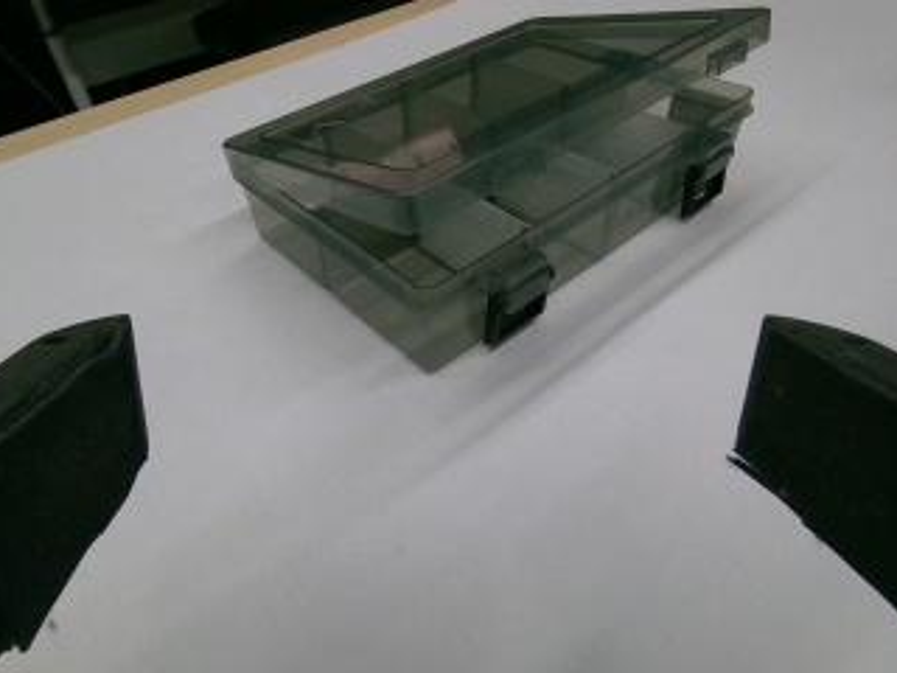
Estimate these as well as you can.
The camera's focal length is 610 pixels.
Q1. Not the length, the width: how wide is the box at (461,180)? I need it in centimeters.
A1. 21.2

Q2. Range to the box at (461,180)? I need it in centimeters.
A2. 18.9

